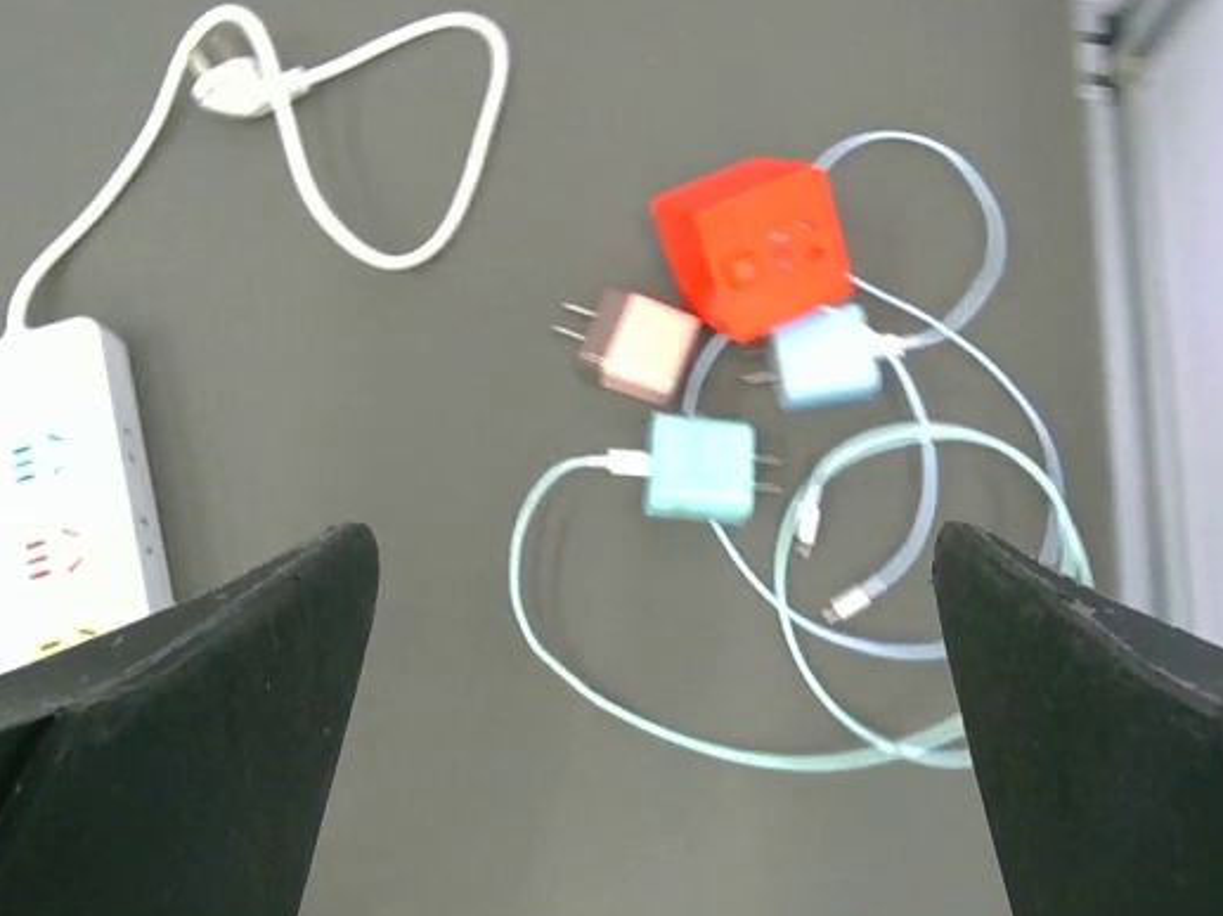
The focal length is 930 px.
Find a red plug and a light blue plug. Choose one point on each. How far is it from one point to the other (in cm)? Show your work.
Red plug: at (751, 233), depth ≈ 38.4 cm
Light blue plug: at (703, 474), depth ≈ 39.0 cm
Difference across the image ≈ 10.2 cm
Depth difference = 39.0 - 38.4 = 0.6 cm
Straight-line distance = √(difference across the image² + depth difference²) = √(10.2² + 0.6²) = 10.2 cm
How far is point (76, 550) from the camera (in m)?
0.365
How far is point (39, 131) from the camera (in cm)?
46.1
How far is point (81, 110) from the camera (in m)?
0.466
